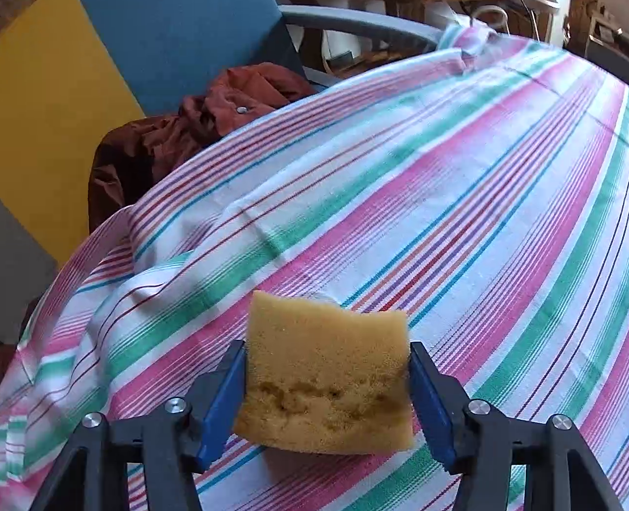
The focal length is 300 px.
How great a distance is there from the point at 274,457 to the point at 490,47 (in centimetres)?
51.0

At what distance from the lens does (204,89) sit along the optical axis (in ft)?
1.79

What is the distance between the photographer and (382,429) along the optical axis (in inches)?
3.81

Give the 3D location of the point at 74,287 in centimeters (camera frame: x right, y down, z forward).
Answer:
(-19.5, 2.4, 18.7)

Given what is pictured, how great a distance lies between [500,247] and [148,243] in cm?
21.3

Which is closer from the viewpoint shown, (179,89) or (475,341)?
(475,341)

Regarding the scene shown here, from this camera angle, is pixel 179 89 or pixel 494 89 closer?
pixel 494 89

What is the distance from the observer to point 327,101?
0.22 m

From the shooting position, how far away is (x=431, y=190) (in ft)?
0.58

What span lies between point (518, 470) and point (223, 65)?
740 millimetres

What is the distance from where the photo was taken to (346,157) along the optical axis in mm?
196

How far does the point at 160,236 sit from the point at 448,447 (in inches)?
7.28

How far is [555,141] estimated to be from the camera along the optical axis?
0.598 feet

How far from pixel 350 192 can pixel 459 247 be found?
74 mm

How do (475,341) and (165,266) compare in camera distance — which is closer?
(475,341)

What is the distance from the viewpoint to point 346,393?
0.10 m

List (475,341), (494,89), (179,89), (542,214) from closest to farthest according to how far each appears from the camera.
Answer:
(475,341)
(542,214)
(494,89)
(179,89)

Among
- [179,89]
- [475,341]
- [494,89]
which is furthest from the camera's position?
[179,89]

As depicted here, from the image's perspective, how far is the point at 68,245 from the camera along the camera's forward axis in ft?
1.74

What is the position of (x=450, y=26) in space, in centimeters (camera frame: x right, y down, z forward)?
(20.4, -35.8, 33.1)

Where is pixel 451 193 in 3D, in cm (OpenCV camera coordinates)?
(8.6, -3.9, 17.2)

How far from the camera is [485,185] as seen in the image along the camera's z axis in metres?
0.17

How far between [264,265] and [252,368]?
0.233 feet
